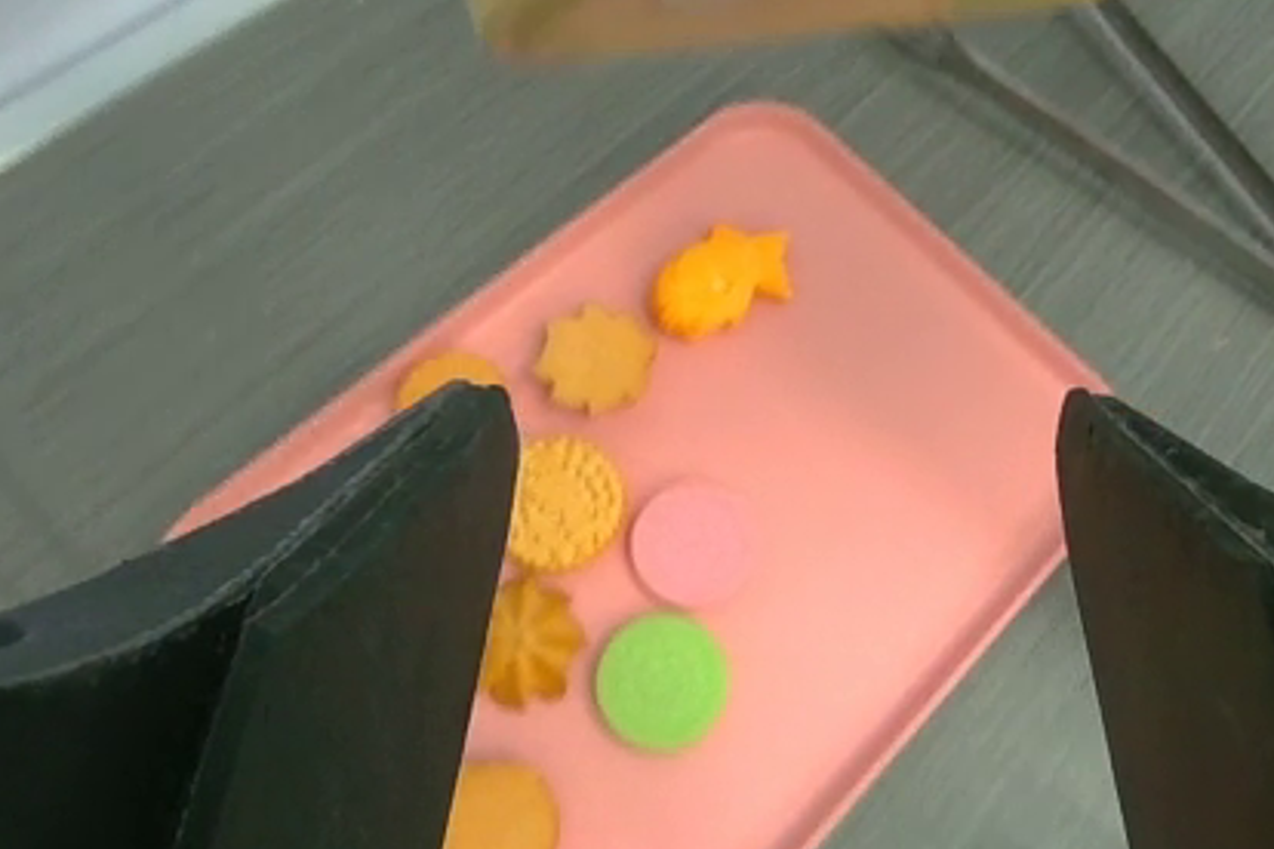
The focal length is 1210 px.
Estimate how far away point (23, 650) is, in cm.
6.9
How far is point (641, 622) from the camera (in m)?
0.409
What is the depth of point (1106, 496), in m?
0.127
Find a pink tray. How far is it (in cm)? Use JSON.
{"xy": [884, 416], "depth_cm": 46.7}
